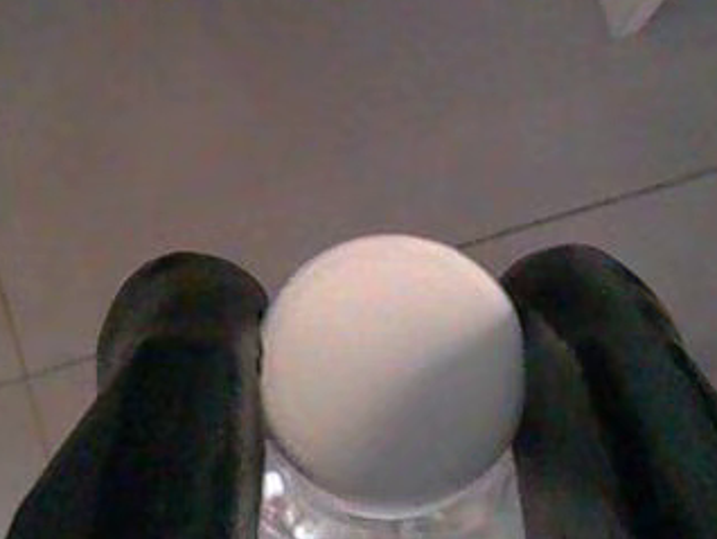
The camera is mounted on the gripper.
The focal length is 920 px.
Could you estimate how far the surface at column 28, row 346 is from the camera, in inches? Roughly 28.8 inches.
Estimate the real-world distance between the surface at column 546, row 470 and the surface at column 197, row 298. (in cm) I'd say 3.4 centimetres.
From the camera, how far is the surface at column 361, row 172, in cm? It's 66.9 centimetres away.
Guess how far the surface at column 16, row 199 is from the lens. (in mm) Somewhere near 721 millimetres.
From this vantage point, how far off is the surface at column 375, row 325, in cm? The depth is 8.5 centimetres.
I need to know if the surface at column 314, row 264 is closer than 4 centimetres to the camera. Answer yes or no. no
